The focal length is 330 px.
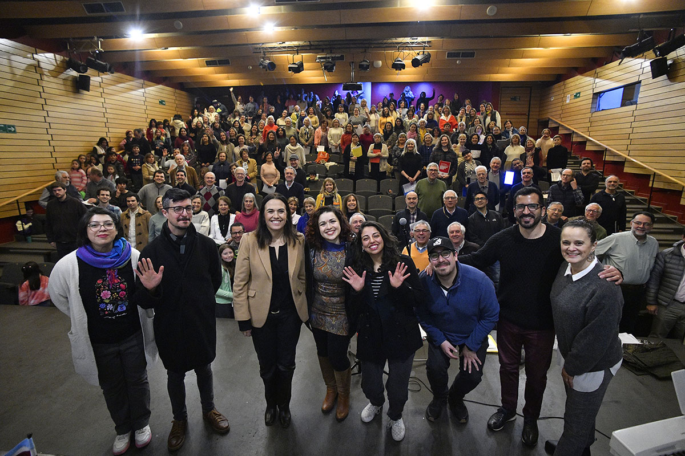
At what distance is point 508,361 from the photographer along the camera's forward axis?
2236 millimetres

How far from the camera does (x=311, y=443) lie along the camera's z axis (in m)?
2.20

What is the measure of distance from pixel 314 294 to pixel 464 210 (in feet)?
8.61

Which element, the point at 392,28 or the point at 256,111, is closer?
the point at 392,28

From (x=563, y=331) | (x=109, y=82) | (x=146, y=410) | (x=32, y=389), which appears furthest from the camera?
(x=109, y=82)

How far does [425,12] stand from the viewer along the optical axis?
658cm

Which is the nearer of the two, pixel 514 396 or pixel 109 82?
pixel 514 396

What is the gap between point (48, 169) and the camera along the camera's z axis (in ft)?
24.4

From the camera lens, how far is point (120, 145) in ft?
28.9

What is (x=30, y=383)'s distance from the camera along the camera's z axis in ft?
9.48

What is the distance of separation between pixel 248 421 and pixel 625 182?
31.0 ft

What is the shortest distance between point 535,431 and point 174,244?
258 centimetres

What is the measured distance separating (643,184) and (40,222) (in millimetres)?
12647

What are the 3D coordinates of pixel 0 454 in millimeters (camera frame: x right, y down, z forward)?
(-1519, 1009, 1489)

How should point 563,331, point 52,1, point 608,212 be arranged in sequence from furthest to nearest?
point 52,1, point 608,212, point 563,331

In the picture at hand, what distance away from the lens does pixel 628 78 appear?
312 inches

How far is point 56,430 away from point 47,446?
142mm

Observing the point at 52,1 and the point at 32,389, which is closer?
the point at 32,389

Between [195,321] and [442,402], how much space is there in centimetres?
179

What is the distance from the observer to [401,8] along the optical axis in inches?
259

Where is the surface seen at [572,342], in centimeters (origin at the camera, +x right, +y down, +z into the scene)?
(122, 61, 177)

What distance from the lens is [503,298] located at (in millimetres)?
2186

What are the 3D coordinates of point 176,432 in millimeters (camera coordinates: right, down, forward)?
(-1088, 1347, 2197)
